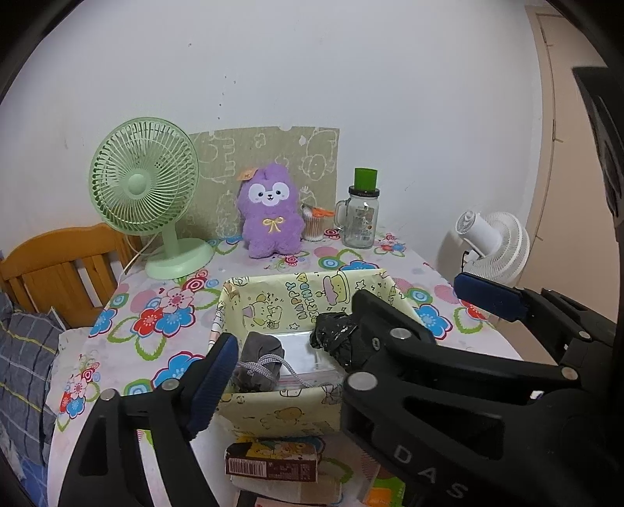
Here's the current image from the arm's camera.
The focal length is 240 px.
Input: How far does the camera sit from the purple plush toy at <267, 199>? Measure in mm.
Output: Around 493mm.
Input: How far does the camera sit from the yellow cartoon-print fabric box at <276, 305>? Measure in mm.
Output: Around 284mm.
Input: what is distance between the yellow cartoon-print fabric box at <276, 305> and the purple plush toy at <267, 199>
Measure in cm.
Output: Around 29.1cm.
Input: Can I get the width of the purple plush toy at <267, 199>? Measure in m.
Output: Around 0.122m.
